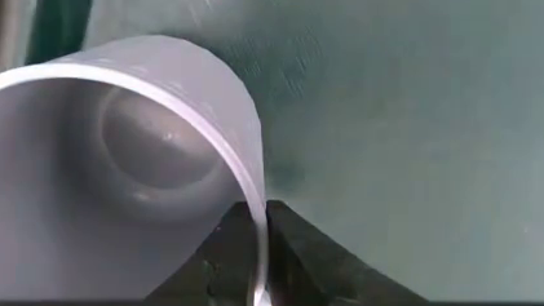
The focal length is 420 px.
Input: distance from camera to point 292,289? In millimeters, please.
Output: 79 mm from the camera.
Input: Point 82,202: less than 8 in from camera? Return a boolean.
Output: true
